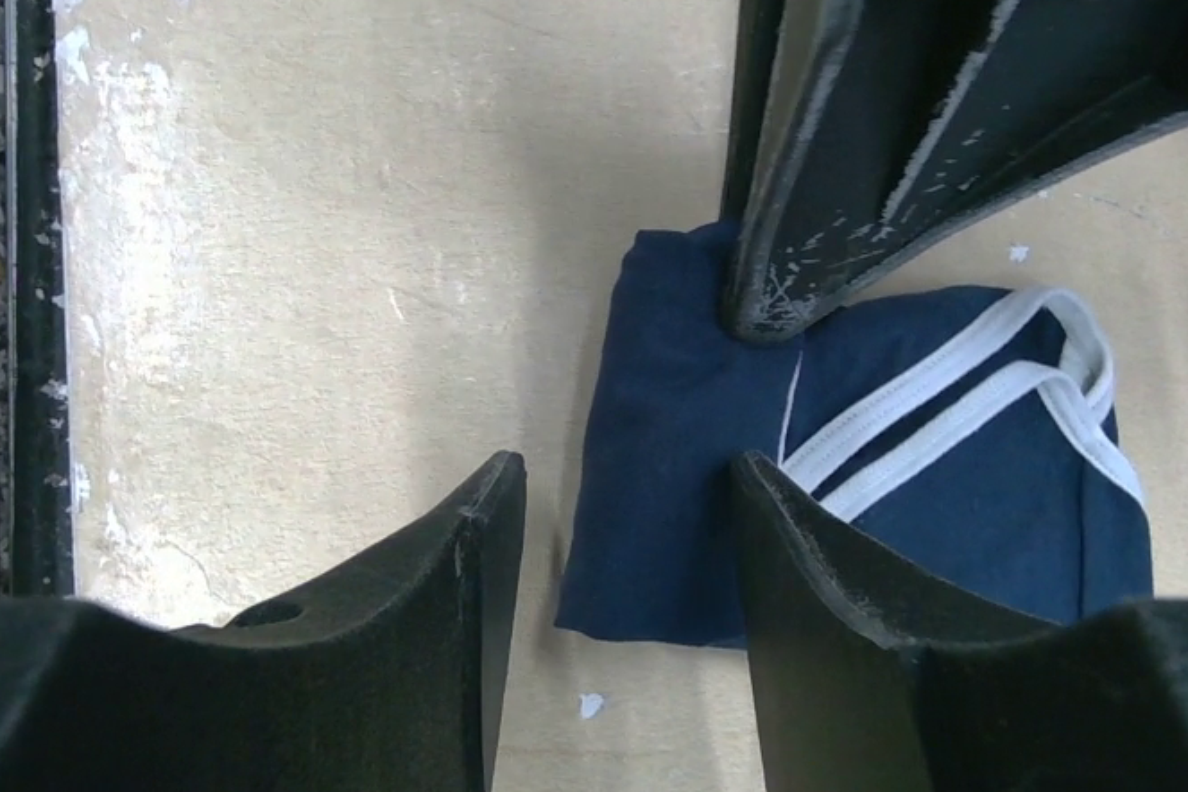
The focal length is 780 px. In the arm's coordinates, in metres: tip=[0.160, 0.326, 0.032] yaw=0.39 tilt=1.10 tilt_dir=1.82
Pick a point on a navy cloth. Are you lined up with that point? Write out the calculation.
Navy cloth: at (1009, 518)
Spot straight below the gripper: (618, 469)
Gap right in the image ~ 0.102 m
Gap up in the image ~ -0.010 m
Image right, in the arm's axes = (cos(yaw), sin(yaw)) = (cos(0.39), sin(0.39)) = (0.925, 0.380)
Image up, in the arm's axes = (-sin(yaw), cos(yaw)) = (-0.380, 0.925)
Move = gap right * image right + gap up * image up = 0.102 * (0.925, 0.380) + (-0.010) * (-0.380, 0.925) = (0.098, 0.030) m
New position = tip + move = (0.160, 0.326) + (0.098, 0.030) = (0.258, 0.356) m
Distance to move = sqrt(0.098**2 + 0.030**2) = 0.102 m
Lined up (within 0.02 m)? 0.102 >= 0.02, so no
